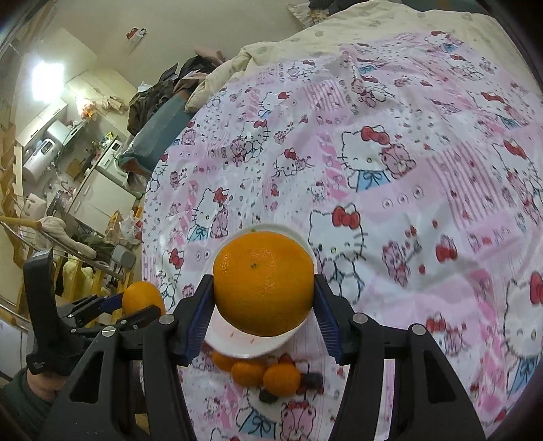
<question>Is it more than 60 cm from the camera to the spot at pixel (268, 219)?</question>
<answer>no</answer>
<question>the spot at pixel (103, 250) vs the spot at pixel (431, 132), which is further away</question>
<answer>My answer is the spot at pixel (103, 250).</answer>
<question>What is the distance between the camera and the spot at pixel (348, 165)?</question>
<answer>29.9 cm, roughly.</answer>
<question>How far away from the viewer does the spot at pixel (345, 193) sit?</question>
<answer>Its depth is about 27.7 cm.</answer>
<question>Give me the direct distance from the spot at pixel (268, 219) to the spot at pixel (348, 165).</question>
<answer>Somewhere around 15.6 cm.</answer>
<question>Quick one: depth of the spot at pixel (183, 107)?</question>
<answer>Looks like 72.8 cm.</answer>
<question>Give an estimate of the distance between the spot at pixel (183, 107) and the spot at pixel (103, 250).</question>
<answer>193.9 cm</answer>
<question>Guess how far the spot at pixel (113, 307) is from the lens.</question>
<answer>Maybe 20.0 cm.</answer>
